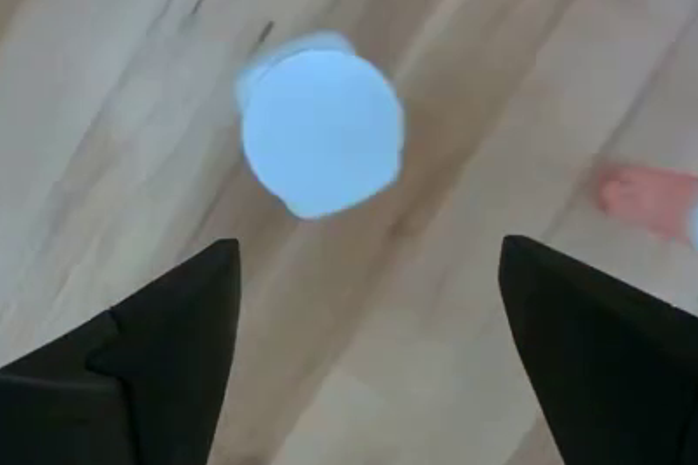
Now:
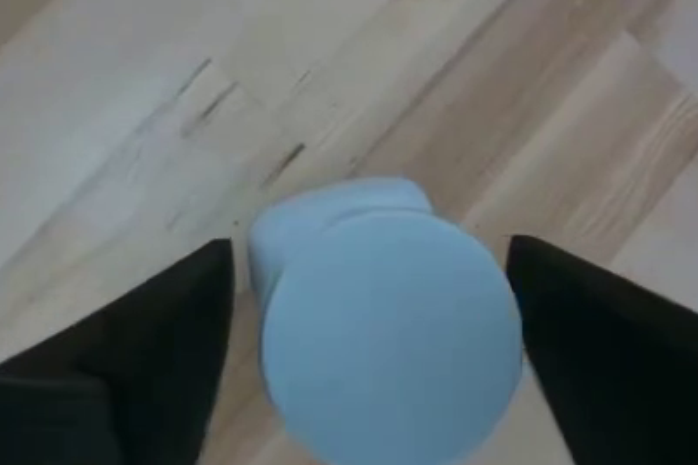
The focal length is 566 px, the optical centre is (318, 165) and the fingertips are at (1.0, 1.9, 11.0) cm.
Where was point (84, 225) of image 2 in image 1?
[122, 116]
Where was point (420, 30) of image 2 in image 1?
out of view
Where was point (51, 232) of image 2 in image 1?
[99, 127]
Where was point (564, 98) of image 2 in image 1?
out of view
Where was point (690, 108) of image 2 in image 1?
out of view
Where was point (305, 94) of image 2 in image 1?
out of view
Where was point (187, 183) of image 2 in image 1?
[191, 68]
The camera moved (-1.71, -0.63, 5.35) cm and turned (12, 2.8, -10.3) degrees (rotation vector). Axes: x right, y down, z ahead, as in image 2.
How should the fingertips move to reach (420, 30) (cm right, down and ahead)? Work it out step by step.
Same point in image 1: out of view, so can't triangulate
Depth by eye ≈ 17.3 cm
Right of the camera = (x - centre x) · depth / focal length = (420 - 318) · 17.3 / 566 = 3.1 cm
Down from the camera = (y - centre y) · depth / focal length = (30 - 165) · 17.3 / 566 = -4.1 cm
Offset = (right, down, depth) - fingertips = (3.1, -4.1, 17.3) - (1.0, 1.9, 11.0) = (2.1, -6.0, 6.3) cm
Is that point where the fingertips would close? no
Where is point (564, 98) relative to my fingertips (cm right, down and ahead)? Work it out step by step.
Same point in image 1: out of view, so can't triangulate
Depth by eye ≈ 17.6 cm
Right of the camera = (x - centre x) · depth / focal length = (564 - 318) · 17.6 / 566 = 7.6 cm
Down from the camera = (y - centre y) · depth / focal length = (98 - 165) · 17.6 / 566 = -2.1 cm
Offset = (right, down, depth) - fingertips = (7.6, -2.1, 17.6) - (1.0, 1.9, 11.0) = (6.6, -4.0, 6.6) cm
Is that point where the fingertips would close? no
